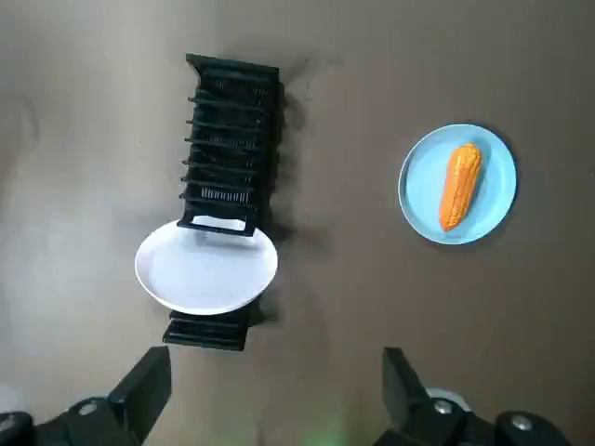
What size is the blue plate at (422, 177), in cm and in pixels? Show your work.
True size ≈ 18.6 cm
Opposite edges: (457, 124), (457, 243)
Size in the image = 243 − 124 = 119 px
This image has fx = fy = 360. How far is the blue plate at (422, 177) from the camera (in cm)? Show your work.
Distance = focal length × true size ÷ size in the image = 360 × 18.6 ÷ 119 = 56.3 cm
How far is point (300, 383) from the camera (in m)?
0.625
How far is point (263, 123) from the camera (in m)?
0.510
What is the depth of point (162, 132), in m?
0.542
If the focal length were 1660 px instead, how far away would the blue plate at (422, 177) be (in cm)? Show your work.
Distance = focal length × true size ÷ size in the image = 1660 × 18.6 ÷ 119 = 259.5 cm
